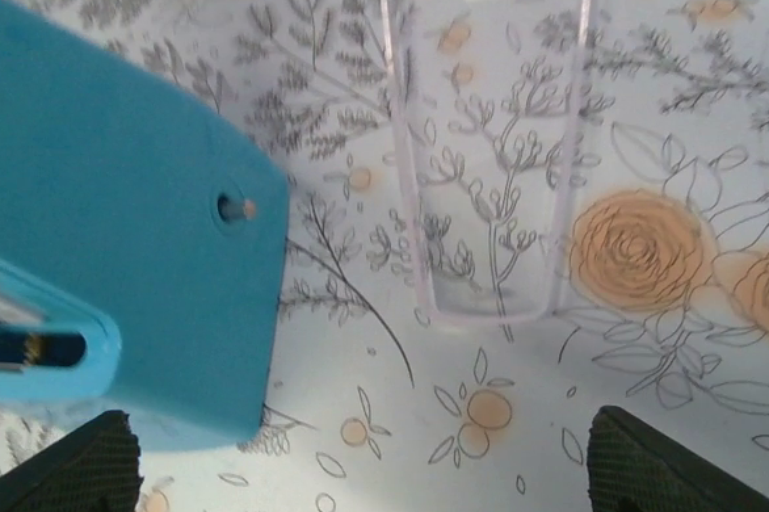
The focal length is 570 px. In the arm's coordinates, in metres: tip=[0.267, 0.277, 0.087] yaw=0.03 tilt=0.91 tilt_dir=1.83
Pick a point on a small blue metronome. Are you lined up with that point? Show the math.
Small blue metronome: pixel (41, 208)
Going straight down, the gripper lands at: (447, 472)
Gap right in the image ≈ -0.069 m
Gap up in the image ≈ 0.048 m
Image right, in the arm's axes = (cos(yaw), sin(yaw)) = (cos(0.03), sin(0.03)) = (1.000, 0.030)
Image up, in the arm's axes = (-sin(yaw), cos(yaw)) = (-0.030, 1.000)
Move = gap right × image right + gap up × image up = -0.069 × (1.000, 0.030) + 0.048 × (-0.030, 1.000) = (-0.070, 0.046) m
Goal = tip + move = (0.267, 0.277) + (-0.070, 0.046) = (0.197, 0.323) m
Length of the move = √((-0.070)² + 0.046²) = 0.084 m
Lined up (within 0.02 m)? 0.084 ≥ 0.02, so no
